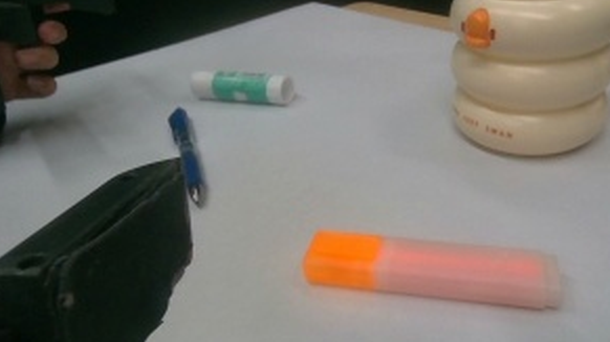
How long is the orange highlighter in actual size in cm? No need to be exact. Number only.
11
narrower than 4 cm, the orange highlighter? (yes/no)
Yes.
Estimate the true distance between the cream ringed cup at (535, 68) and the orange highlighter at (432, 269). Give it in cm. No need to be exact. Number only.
13
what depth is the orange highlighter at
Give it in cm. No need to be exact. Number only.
20
